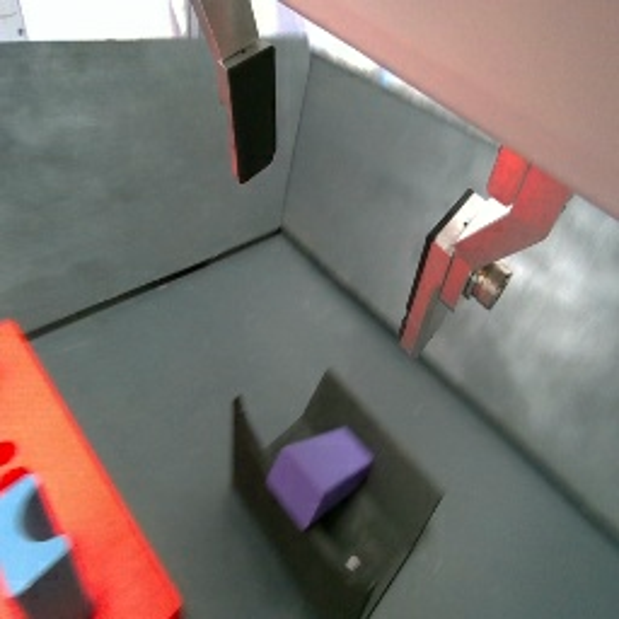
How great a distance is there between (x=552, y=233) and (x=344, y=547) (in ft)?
1.031

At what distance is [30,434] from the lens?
243 millimetres

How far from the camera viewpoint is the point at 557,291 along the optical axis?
14.56 inches

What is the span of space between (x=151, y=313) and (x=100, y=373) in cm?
7.5

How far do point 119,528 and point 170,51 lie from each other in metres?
0.408

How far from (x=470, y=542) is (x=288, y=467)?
0.172m

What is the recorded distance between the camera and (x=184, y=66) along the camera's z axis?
1.512ft

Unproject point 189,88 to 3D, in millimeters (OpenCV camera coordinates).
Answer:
(-138, -206, 462)

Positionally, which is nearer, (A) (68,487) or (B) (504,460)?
(A) (68,487)

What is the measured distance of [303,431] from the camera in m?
0.330

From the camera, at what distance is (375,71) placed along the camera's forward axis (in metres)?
0.582

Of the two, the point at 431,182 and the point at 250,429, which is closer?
the point at 250,429

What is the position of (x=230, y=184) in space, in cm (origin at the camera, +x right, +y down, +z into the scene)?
(-9.2, -12.3, 48.7)

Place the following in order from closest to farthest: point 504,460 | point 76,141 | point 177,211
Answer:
point 504,460
point 76,141
point 177,211

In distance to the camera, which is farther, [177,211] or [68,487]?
[177,211]

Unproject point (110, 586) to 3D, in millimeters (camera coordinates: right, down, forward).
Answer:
(-101, 109, 198)

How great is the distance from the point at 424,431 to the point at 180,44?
43.6 centimetres

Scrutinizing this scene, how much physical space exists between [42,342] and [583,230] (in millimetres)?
534

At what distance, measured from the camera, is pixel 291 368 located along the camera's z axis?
0.382 m

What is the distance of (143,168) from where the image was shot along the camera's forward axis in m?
0.424

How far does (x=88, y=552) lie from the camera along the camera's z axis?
8.10 inches

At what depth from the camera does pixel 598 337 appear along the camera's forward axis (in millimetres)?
348

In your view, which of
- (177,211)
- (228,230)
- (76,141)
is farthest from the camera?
(228,230)
